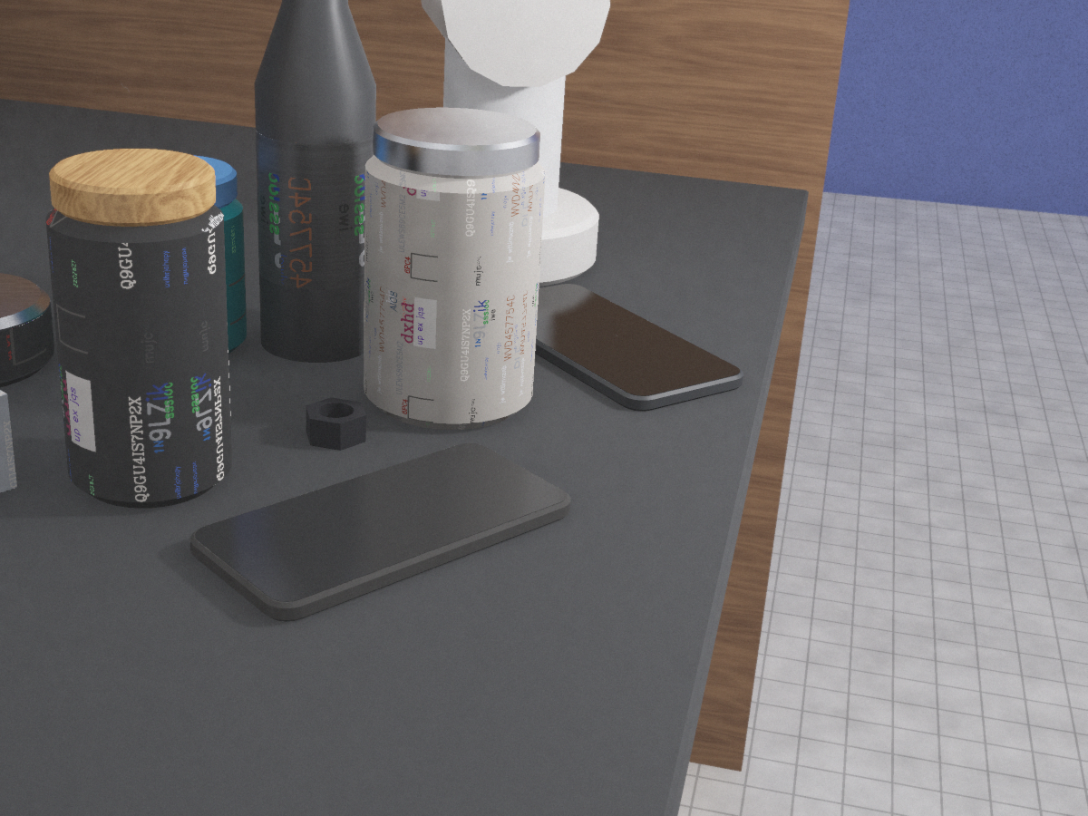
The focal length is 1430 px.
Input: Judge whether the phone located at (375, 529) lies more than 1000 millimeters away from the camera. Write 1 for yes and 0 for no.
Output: 0
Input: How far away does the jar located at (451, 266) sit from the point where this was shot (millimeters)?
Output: 640
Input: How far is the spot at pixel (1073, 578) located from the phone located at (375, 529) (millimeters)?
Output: 1435
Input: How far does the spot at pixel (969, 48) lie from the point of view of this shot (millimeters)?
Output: 3238
